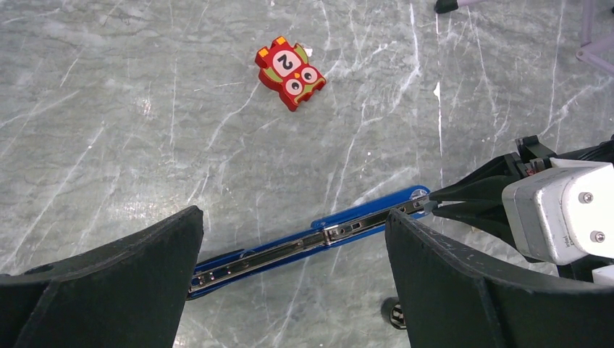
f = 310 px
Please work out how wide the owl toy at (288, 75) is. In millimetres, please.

~54 millimetres

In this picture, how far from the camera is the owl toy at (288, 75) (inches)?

~12.9 inches

